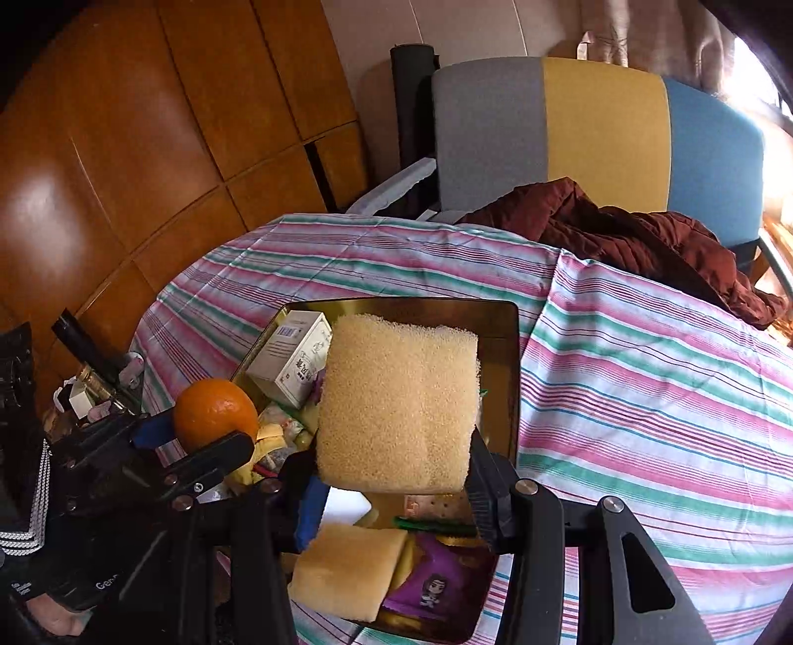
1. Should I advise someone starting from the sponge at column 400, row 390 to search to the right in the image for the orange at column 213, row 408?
no
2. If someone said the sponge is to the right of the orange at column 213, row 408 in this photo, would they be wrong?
no
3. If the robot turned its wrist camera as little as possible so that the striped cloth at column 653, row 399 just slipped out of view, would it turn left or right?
left
